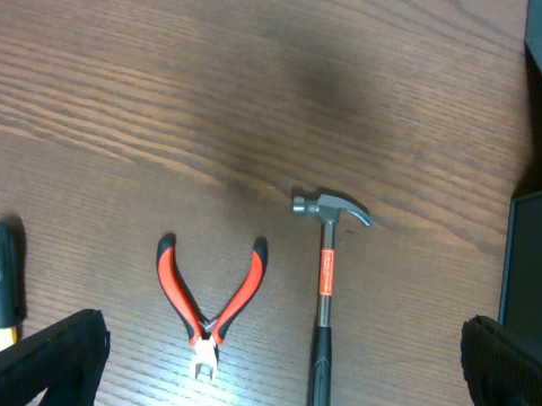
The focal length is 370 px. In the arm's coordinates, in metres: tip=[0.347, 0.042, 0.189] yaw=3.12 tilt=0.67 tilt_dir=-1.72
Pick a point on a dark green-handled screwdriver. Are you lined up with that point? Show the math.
Dark green-handled screwdriver: at (2, 255)
Spot straight below the gripper: (259, 298)
Offset right in the image ≈ -0.186 m
Offset up in the image ≈ 0.029 m
Image right, in the arm's axes = (cos(yaw), sin(yaw)) = (cos(3.12), sin(3.12)) = (-1.000, 0.022)
Image up, in the arm's axes = (-sin(yaw), cos(yaw)) = (-0.022, -1.000)
Move = offset right × image right + offset up × image up = -0.186 × (-1.000, 0.022) + 0.029 × (-0.022, -1.000) = (0.185, -0.033) m
New position = tip + move = (0.347, 0.042) + (0.185, -0.033) = (0.532, 0.009) m
Distance to move = √(0.185² + (-0.033)²) = 0.188 m
Lined up (within 0.02 m)? 0.188 ≥ 0.02, so no
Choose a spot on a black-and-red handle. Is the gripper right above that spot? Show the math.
Black-and-red handle: at (245, 293)
Spot straight below the gripper: (259, 298)
Offset right in the image ≈ -0.011 m
Offset up in the image ≈ 0.004 m
Image right, in the arm's axes = (cos(yaw), sin(yaw)) = (cos(3.12), sin(3.12)) = (-1.000, 0.022)
Image up, in the arm's axes = (-sin(yaw), cos(yaw)) = (-0.022, -1.000)
Move = offset right × image right + offset up × image up = -0.011 × (-1.000, 0.022) + 0.004 × (-0.022, -1.000) = (0.011, -0.004) m
New position = tip + move = (0.347, 0.042) + (0.011, -0.004) = (0.358, 0.038) m
Distance to move = √(0.011² + (-0.004)²) = 0.012 m
Lined up (within 0.02 m)? 0.012 < 0.02, so yes
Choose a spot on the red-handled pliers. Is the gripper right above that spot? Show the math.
Red-handled pliers: at (206, 331)
Spot straight below the gripper: (259, 298)
Offset right in the image ≈ -0.039 m
Offset up in the image ≈ -0.025 m
Image right, in the arm's axes = (cos(yaw), sin(yaw)) = (cos(3.12), sin(3.12)) = (-1.000, 0.022)
Image up, in the arm's axes = (-sin(yaw), cos(yaw)) = (-0.022, -1.000)
Move = offset right × image right + offset up × image up = -0.039 × (-1.000, 0.022) + (-0.025) × (-0.022, -1.000) = (0.040, 0.024) m
New position = tip + move = (0.347, 0.042) + (0.040, 0.024) = (0.387, 0.066) m
Distance to move = √(0.040² + 0.024²) = 0.047 m
Lined up (within 0.02 m)? 0.047 ≥ 0.02, so no
